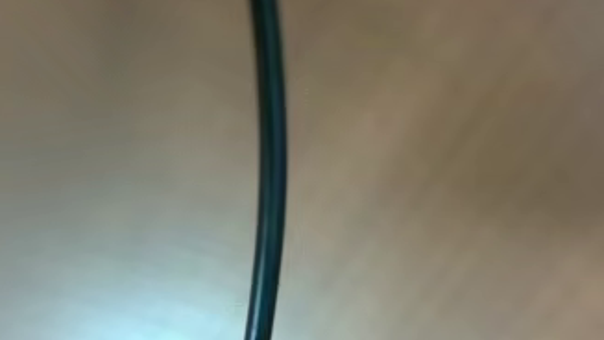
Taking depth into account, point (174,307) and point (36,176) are 0.053m apart.
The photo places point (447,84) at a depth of 0.123m.
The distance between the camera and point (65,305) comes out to 0.165m.
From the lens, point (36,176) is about 0.158m away.
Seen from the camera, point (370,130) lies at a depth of 0.129m.
